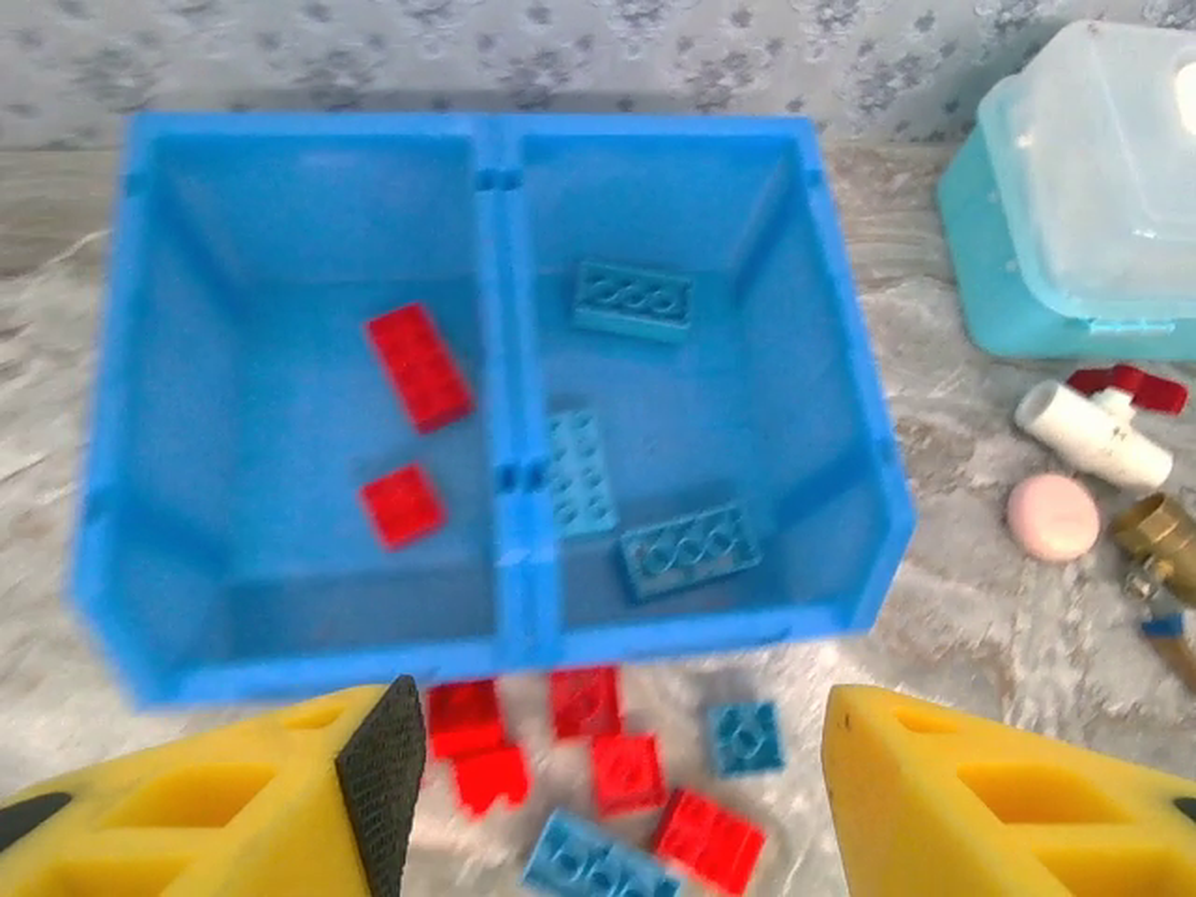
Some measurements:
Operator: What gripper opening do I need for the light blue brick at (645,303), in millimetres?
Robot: 39 millimeters
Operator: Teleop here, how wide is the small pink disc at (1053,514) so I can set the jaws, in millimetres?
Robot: 50 millimeters
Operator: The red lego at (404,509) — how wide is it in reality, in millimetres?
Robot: 32 millimeters
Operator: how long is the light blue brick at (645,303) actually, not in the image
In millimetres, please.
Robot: 64 millimeters
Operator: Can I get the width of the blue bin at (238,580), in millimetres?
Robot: 300 millimeters
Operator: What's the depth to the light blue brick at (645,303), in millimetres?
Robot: 412 millimeters
